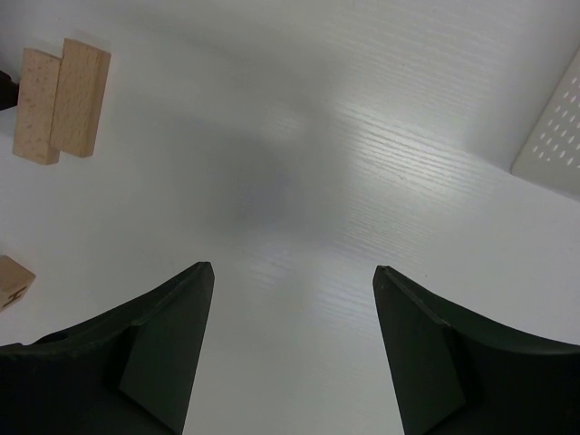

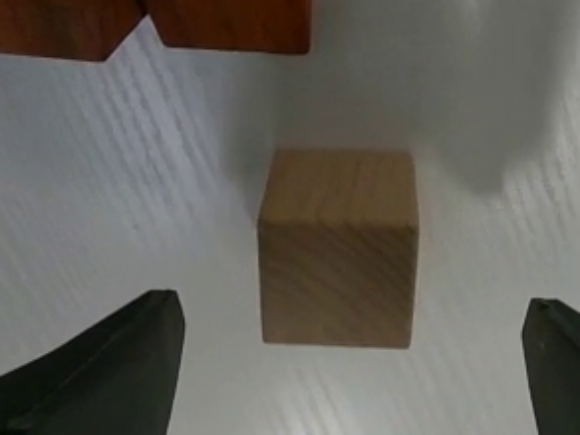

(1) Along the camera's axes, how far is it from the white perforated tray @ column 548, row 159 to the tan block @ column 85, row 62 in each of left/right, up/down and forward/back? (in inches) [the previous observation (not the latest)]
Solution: left 12.3 in; up 2.5 in; back 0.2 in
